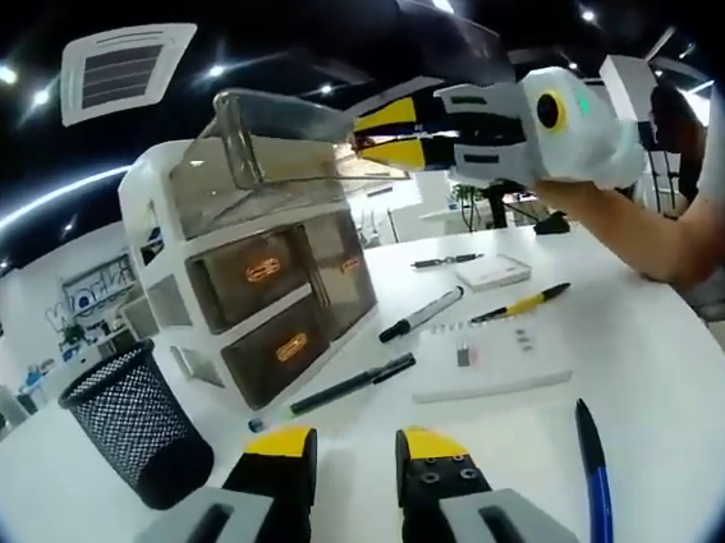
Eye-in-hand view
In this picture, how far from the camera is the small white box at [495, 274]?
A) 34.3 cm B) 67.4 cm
A

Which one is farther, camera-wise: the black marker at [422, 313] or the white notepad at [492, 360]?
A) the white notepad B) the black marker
B

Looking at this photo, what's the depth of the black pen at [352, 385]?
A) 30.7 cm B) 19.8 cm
B

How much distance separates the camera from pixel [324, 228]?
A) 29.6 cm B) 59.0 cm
A

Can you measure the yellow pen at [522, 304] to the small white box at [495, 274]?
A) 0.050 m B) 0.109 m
B

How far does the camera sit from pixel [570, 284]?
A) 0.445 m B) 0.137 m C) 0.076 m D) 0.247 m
D

